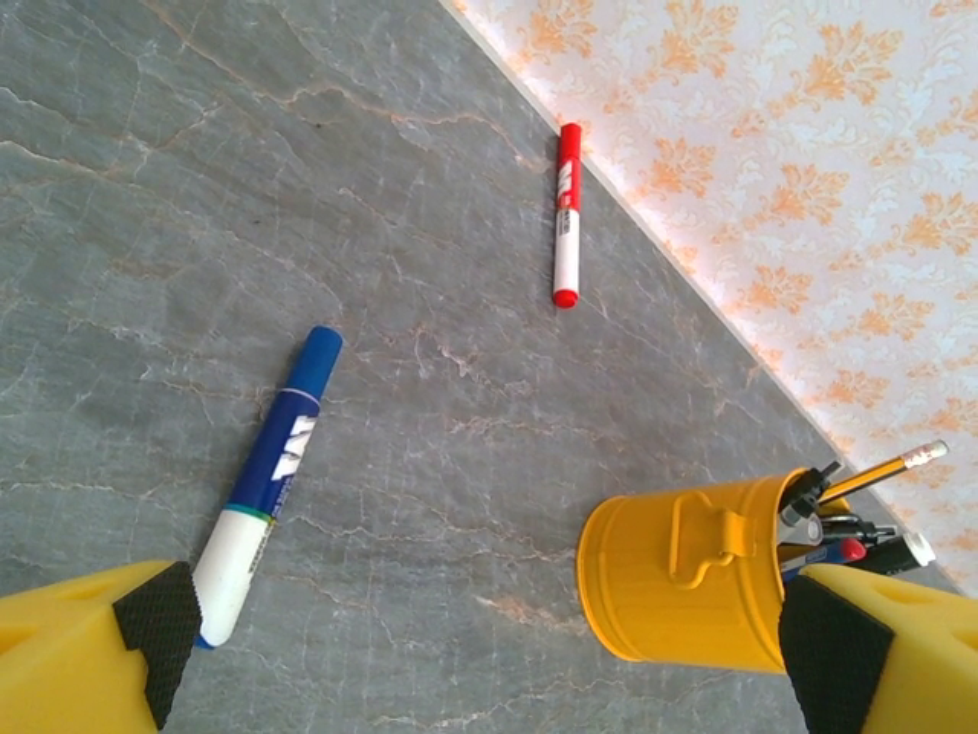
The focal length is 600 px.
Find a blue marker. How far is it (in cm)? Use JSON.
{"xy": [233, 551], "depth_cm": 20.9}
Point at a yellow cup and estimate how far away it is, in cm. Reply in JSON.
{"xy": [677, 566], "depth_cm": 27.6}
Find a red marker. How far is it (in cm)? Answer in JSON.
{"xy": [569, 175], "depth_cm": 41.2}
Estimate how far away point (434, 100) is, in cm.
36.6
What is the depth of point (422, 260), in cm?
32.5
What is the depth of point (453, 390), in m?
0.31
